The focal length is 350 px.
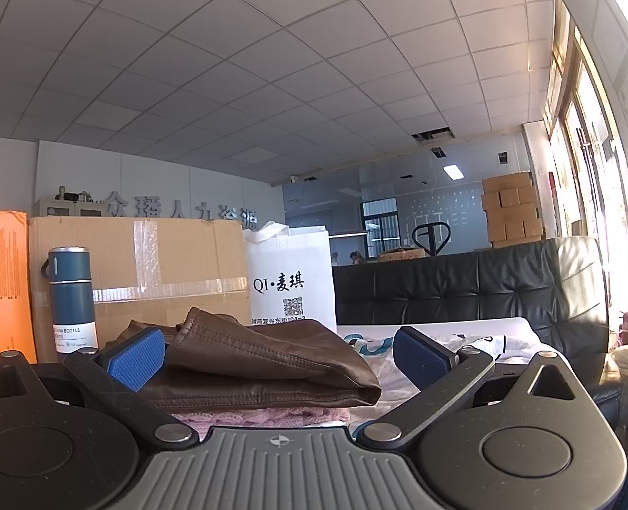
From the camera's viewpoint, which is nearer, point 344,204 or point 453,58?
point 453,58

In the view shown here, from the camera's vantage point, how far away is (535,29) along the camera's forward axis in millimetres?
2133

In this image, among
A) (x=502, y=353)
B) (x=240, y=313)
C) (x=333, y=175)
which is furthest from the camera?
(x=333, y=175)

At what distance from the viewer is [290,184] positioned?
6.378m

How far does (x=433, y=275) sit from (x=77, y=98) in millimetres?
3280

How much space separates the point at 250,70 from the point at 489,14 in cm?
208.0

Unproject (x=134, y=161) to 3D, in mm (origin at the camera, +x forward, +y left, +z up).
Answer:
(4183, 2370, 1243)

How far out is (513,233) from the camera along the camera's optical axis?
3415 mm

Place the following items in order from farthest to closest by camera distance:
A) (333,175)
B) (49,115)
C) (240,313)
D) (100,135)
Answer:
(333,175) > (100,135) > (49,115) > (240,313)

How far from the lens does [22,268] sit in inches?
15.43

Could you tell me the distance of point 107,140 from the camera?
357.4 centimetres

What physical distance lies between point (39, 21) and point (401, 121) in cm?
398.1

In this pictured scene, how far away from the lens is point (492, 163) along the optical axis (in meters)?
4.922

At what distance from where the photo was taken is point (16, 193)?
2.834 metres

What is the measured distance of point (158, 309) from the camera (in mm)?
558

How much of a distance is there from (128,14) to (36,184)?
8.086ft

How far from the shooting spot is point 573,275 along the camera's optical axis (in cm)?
125.0

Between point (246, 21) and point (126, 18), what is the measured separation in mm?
856

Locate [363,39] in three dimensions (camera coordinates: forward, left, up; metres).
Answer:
(2.451, -0.436, 1.708)

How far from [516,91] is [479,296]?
10.297ft

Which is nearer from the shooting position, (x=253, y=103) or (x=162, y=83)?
(x=162, y=83)

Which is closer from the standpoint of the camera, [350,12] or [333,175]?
[350,12]

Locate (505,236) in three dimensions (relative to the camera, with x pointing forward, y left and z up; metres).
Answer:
(3.464, -2.092, 0.186)
